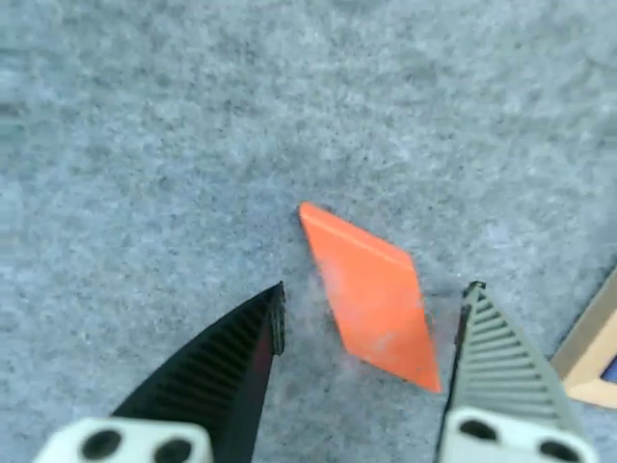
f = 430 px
distant one of the orange parallelogram at pixel column 370, row 294, the spot at column 78, row 396 = spot at column 78, row 396
depth at the spot at column 603, row 328 (cm) = 12.5
true distance the spot at column 335, row 19 to the orange parallelogram at pixel column 370, row 294 (cm) = 7.0
depth order the spot at column 502, row 410 vs the spot at column 427, row 435 - farther = spot at column 427, row 435
the spot at column 335, row 19/the spot at column 581, row 304 farther from lens = spot at column 581, row 304
the spot at column 184, row 171 depth (cm) = 11.5
